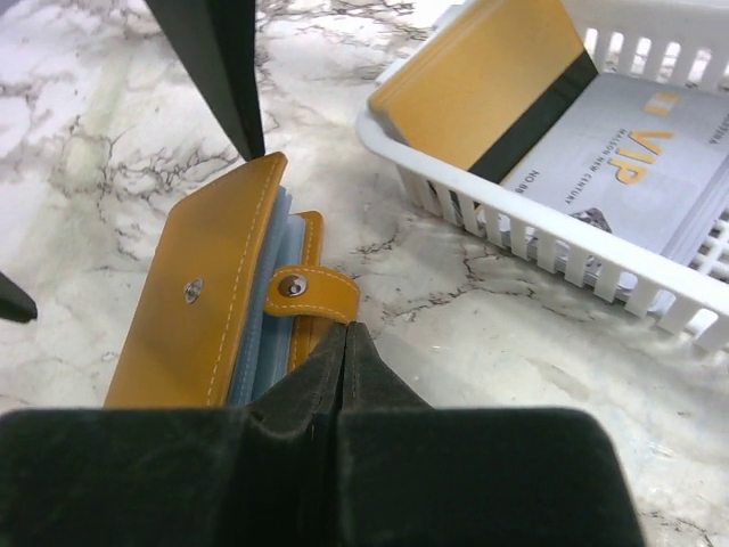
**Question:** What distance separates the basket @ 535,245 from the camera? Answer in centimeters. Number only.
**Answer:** 14

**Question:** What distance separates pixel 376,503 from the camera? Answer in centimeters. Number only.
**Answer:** 3

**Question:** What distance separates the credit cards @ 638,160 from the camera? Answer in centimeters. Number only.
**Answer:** 15

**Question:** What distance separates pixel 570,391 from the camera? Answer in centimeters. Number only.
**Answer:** 13

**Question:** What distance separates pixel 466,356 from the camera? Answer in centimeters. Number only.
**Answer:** 15

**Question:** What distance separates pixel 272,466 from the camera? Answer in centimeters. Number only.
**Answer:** 5

